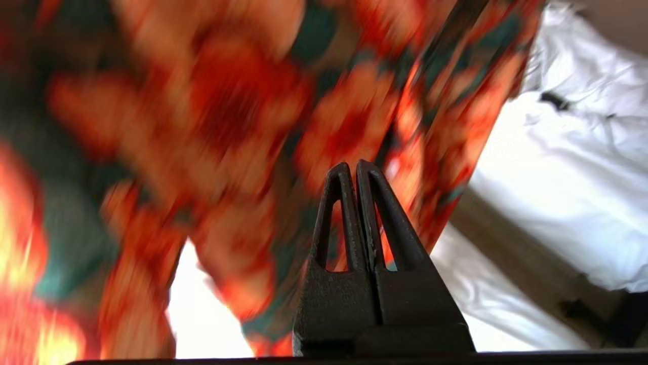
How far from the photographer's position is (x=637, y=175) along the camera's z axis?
40.39 inches

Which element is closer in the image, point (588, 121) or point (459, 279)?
point (459, 279)

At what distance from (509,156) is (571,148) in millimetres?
191

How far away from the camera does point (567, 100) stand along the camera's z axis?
1.226 m

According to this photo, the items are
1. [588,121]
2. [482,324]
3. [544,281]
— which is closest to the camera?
[482,324]

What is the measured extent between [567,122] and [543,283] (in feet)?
2.263

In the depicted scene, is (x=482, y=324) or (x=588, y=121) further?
(x=588, y=121)

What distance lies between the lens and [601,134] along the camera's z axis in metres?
1.111

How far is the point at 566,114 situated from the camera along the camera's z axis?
1.141m

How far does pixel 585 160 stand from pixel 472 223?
50.8 cm

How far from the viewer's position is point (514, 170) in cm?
117.9

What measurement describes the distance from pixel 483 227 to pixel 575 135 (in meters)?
0.523

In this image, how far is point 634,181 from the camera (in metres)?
1.014

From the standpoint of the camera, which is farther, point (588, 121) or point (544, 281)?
point (544, 281)

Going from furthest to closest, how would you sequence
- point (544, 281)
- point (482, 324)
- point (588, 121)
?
point (544, 281)
point (588, 121)
point (482, 324)

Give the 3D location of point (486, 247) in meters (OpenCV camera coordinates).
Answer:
(0.713, 0.260, 1.425)

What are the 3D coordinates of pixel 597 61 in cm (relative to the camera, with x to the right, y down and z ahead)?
(102.3, -47.4, 120.9)

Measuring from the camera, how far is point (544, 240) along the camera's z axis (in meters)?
1.195

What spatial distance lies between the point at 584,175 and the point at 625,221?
0.173m

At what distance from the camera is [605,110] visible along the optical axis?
116.8 cm

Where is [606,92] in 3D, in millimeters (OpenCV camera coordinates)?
(1034, -350, 1183)

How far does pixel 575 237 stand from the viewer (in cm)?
108.2

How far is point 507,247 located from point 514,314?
0.892m
